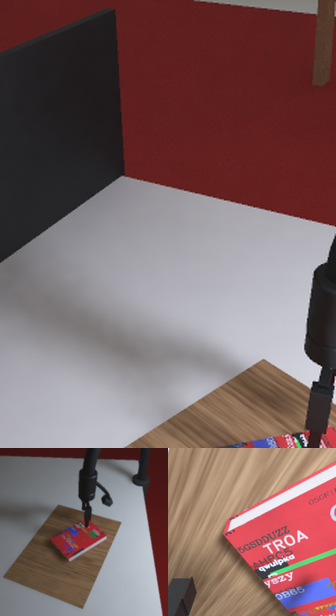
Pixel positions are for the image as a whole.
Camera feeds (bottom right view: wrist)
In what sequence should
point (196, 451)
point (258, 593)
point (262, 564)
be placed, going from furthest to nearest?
1. point (258, 593)
2. point (262, 564)
3. point (196, 451)

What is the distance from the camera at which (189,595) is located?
0.090 meters

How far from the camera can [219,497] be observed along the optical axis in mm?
125

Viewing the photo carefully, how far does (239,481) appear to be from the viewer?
0.118 metres

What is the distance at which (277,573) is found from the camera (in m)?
0.138

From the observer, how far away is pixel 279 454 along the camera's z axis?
0.107m

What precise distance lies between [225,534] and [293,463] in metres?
0.067

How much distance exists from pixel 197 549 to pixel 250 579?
6.6 centimetres

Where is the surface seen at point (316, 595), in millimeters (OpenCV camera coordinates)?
(60, 60, 153)

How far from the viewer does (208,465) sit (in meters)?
0.112

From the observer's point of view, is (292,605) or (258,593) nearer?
(292,605)

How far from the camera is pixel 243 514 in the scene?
13.1 centimetres

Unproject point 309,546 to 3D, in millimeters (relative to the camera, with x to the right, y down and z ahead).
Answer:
(42, 11, 120)

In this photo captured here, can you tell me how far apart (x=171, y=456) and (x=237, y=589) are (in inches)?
5.68

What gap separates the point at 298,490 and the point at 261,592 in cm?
12.9

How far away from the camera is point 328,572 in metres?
0.135

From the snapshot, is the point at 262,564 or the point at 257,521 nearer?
the point at 257,521
